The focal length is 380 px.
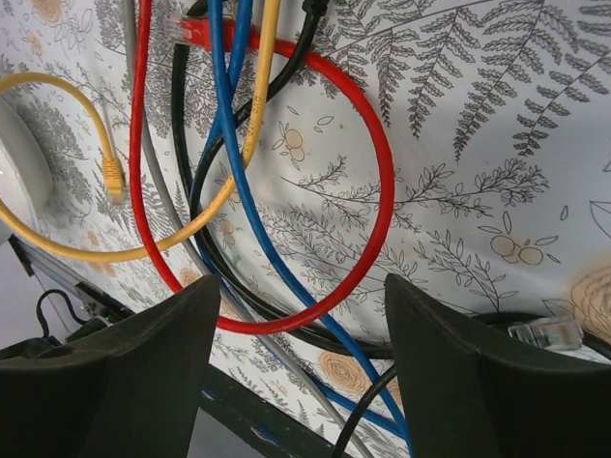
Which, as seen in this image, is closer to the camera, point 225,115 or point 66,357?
point 66,357

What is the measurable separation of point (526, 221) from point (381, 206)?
5.4cm

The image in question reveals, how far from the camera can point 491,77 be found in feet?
0.411

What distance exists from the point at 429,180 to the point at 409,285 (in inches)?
1.96

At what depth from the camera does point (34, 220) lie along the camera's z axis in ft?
1.197

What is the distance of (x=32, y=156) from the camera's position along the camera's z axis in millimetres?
368

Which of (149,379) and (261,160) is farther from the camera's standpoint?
(261,160)

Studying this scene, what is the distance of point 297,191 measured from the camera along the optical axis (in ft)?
0.663

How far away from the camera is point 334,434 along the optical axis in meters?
0.313

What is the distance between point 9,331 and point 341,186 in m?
0.797

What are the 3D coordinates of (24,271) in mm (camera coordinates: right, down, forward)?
(-517, 79, 689)

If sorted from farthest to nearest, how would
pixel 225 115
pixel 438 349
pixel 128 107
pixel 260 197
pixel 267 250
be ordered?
pixel 128 107, pixel 260 197, pixel 267 250, pixel 225 115, pixel 438 349

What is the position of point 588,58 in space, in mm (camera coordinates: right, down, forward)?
(82, -49, 109)

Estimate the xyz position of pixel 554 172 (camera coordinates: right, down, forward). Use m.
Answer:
(0.084, -0.019, 0.128)

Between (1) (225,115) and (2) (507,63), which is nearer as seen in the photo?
(2) (507,63)

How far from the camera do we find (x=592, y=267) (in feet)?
0.443

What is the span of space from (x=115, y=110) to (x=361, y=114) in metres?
0.197

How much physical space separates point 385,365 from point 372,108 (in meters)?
0.154

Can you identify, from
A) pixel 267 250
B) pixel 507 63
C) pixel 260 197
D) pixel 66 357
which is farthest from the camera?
pixel 260 197

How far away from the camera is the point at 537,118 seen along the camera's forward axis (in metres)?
0.123

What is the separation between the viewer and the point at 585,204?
12.7 cm

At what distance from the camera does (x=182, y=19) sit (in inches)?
6.87

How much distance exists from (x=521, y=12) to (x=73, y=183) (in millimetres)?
396
